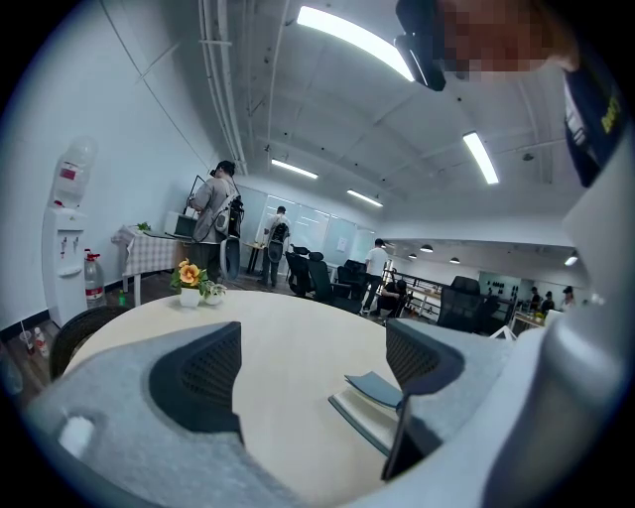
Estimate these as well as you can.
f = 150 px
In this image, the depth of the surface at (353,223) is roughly 5.26 meters.
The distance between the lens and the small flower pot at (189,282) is 0.34 meters.
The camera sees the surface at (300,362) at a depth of 0.31 meters.
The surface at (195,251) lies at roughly 1.20 meters from the camera.
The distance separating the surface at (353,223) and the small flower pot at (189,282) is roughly 5.32 meters.
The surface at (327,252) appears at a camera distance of 5.05 meters.
